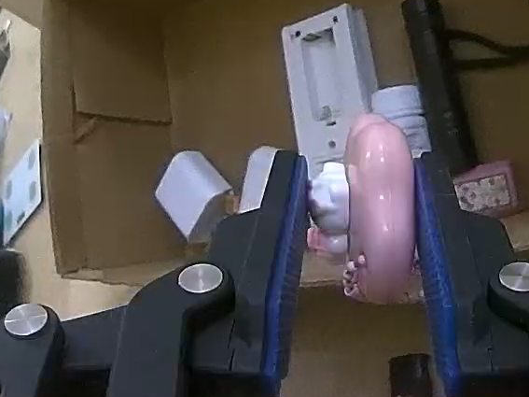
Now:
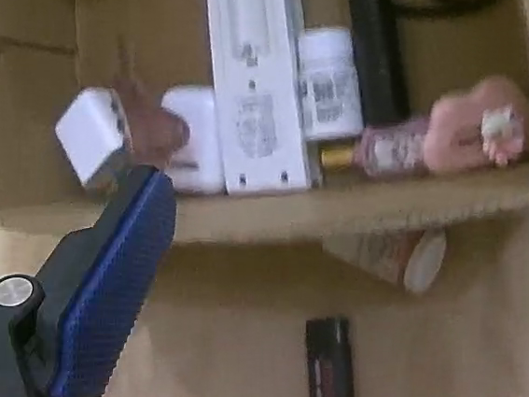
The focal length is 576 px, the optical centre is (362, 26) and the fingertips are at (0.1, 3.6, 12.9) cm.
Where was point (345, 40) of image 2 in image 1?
[415, 96]
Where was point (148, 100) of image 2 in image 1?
[238, 162]
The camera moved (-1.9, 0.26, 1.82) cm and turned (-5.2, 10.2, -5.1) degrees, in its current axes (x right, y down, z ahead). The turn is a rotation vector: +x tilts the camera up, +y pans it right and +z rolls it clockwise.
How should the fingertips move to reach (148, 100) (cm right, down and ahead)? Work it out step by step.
Same point in image 1: (238, 162)
Lens distortion: too large to triangulate
Estimated depth ≈ 27.1 cm
Right of the camera ≈ -10.6 cm
Down from the camera ≈ 3.7 cm
Offset = (right, down, depth) - fingertips = (-10.6, 3.7, 27.1) - (0.1, 3.6, 12.9) = (-10.7, 0.1, 14.2) cm
Would closing now pinch that exact spot? no
